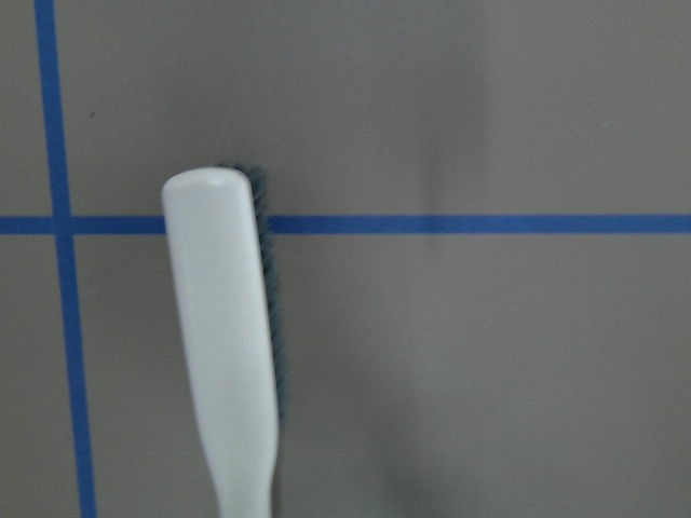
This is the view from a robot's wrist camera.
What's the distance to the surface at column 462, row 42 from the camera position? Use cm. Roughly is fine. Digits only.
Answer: 26
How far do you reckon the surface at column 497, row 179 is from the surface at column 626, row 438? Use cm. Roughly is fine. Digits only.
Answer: 17
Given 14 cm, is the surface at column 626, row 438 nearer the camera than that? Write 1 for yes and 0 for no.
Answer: 0
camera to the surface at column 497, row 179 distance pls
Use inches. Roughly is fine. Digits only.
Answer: 11
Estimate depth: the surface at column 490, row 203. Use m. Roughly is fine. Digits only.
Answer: 0.27
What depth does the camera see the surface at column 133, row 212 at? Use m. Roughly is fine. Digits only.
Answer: 0.27
